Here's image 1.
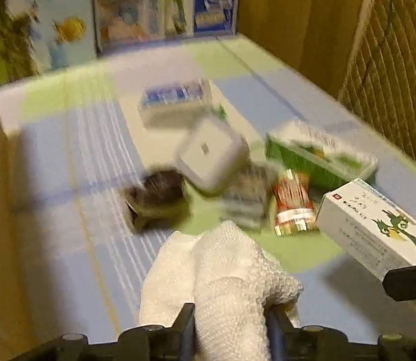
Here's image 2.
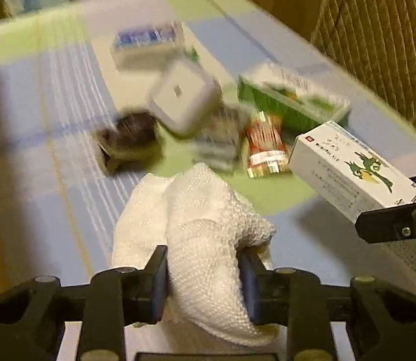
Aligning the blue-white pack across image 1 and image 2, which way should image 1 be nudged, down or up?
up
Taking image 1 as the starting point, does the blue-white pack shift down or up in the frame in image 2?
up
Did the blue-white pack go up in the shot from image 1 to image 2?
yes
